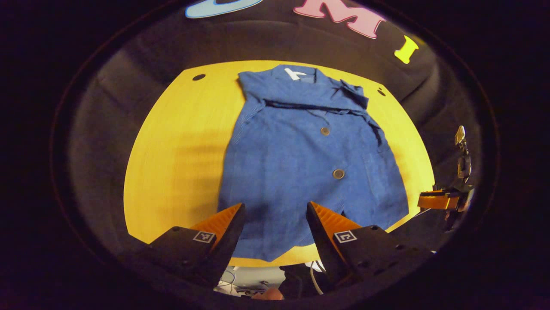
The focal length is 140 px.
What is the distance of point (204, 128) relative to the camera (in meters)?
0.287

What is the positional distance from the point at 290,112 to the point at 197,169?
26.3 cm

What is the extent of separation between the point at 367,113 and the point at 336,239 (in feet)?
1.323

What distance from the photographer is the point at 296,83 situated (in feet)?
1.153

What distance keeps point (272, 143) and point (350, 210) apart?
0.728 feet

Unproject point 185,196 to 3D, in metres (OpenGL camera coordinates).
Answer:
(-0.177, -0.087, -0.221)

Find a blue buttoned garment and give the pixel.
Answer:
(300, 163)

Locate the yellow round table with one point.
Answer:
(172, 163)

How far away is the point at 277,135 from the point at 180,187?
24.4 cm

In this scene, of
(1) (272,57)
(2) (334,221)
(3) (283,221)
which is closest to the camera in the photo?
(2) (334,221)

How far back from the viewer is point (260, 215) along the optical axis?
21.4 cm

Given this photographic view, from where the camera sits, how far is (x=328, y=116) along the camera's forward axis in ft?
1.049

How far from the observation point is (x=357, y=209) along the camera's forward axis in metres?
0.218

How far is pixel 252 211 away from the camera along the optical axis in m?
0.216

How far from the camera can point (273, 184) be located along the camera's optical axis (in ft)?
0.804

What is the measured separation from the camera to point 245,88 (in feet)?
1.074

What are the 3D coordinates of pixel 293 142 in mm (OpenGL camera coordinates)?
(39, 39, -293)

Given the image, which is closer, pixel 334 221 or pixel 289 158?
pixel 334 221

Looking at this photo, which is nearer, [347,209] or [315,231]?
[315,231]
